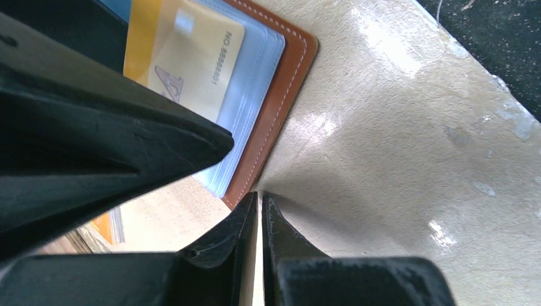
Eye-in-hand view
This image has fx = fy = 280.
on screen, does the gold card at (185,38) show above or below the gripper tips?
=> above
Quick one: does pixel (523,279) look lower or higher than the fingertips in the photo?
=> lower
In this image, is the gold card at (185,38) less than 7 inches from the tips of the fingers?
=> yes
